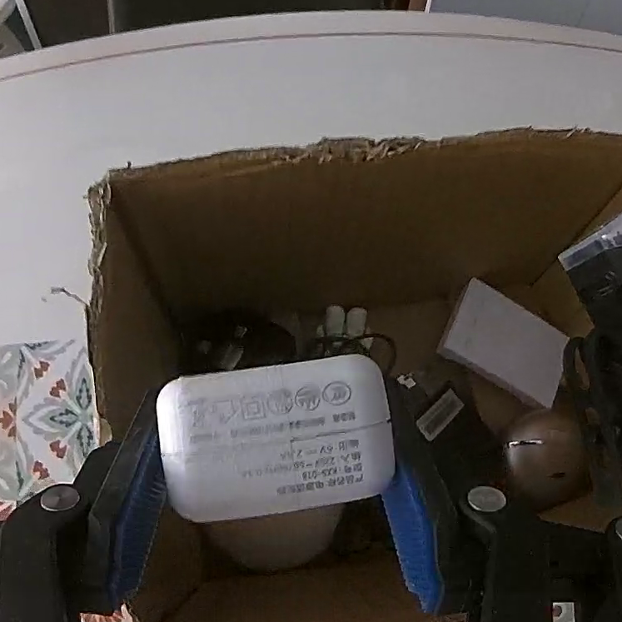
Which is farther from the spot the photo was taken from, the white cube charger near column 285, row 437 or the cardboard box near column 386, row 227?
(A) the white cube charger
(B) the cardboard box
B

